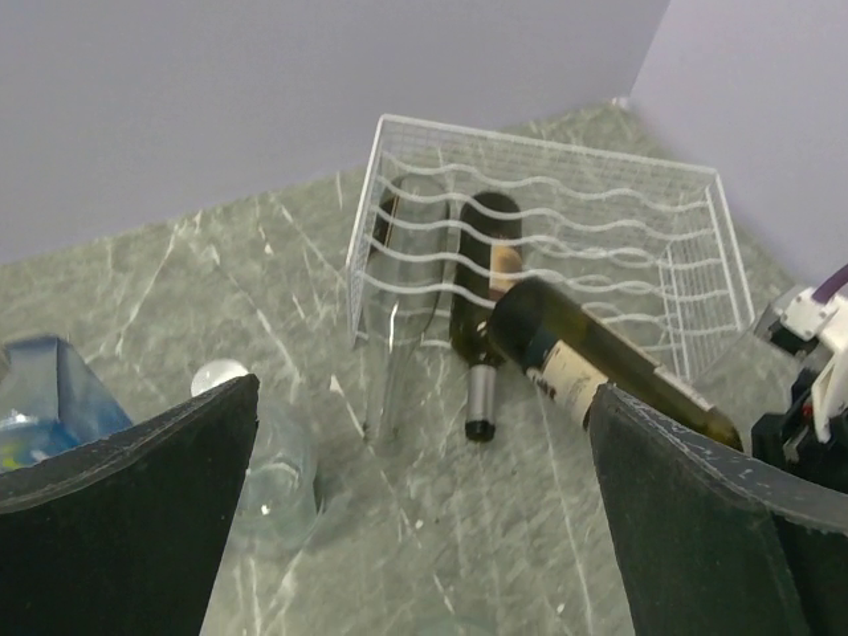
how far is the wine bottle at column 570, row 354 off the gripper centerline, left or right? right 9.5 centimeters
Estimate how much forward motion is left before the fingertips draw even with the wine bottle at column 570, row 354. ~16.5 centimeters
